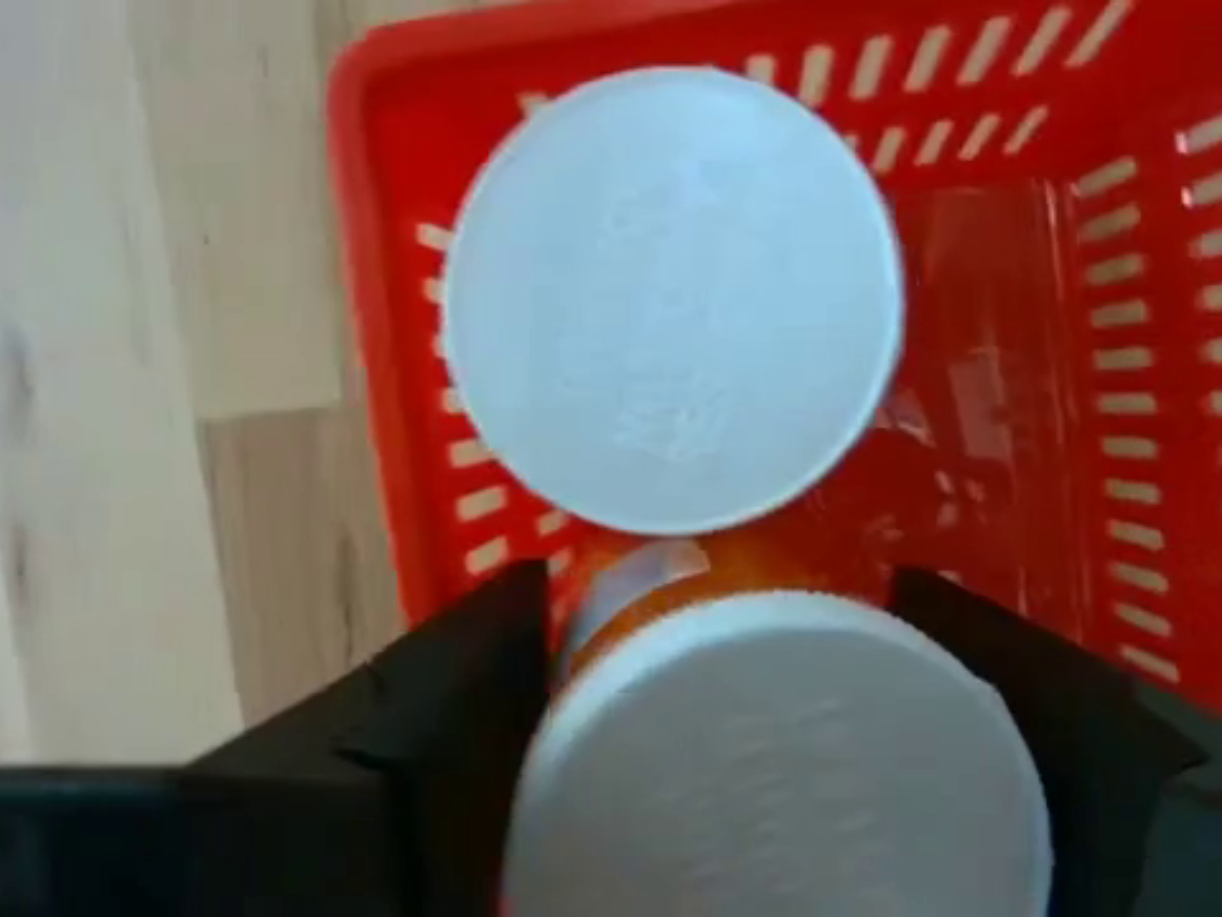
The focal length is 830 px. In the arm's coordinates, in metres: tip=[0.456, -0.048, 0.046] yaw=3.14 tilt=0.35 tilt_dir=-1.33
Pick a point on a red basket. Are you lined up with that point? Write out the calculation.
Red basket: pixel (1146, 449)
Going straight down, the gripper lands at: (733, 610)
Gap right in the picture ≈ 0.066 m
Gap up in the picture ≈ 0.021 m
Picture right, in the arm's axes = (cos(yaw), sin(yaw)) = (cos(3.14), sin(3.14)) = (-1.000, 0.002)
Picture up, in the arm's axes = (-sin(yaw), cos(yaw)) = (-0.002, -1.000)
Move = gap right × picture right + gap up × picture up = 0.066 × (-1.000, 0.002) + 0.021 × (-0.002, -1.000) = (-0.066, -0.021) m
Target = tip + move = (0.456, -0.048) + (-0.066, -0.021) = (0.390, -0.069) m
Length of the move = √((-0.066)² + (-0.021)²) = 0.069 m
Lined up (within 0.02 m)? 0.069 ≥ 0.02, so no
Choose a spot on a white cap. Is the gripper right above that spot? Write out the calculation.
White cap: pixel (670, 281)
Going straight down, the gripper lands at: (733, 610)
Gap right in the picture ≈ -0.006 m
Gap up in the picture ≈ 0.037 m
Picture right, in the arm's axes = (cos(yaw), sin(yaw)) = (cos(3.14), sin(3.14)) = (-1.000, 0.002)
Picture up, in the arm's axes = (-sin(yaw), cos(yaw)) = (-0.002, -1.000)
Move = gap right × picture right + gap up × picture up = -0.006 × (-1.000, 0.002) + 0.037 × (-0.002, -1.000) = (0.006, -0.037) m
Target = tip + move = (0.456, -0.048) + (0.006, -0.037) = (0.462, -0.085) m
Length of the move = √(0.006² + (-0.037)²) = 0.037 m
Lined up (within 0.02 m)? 0.037 ≥ 0.02, so no
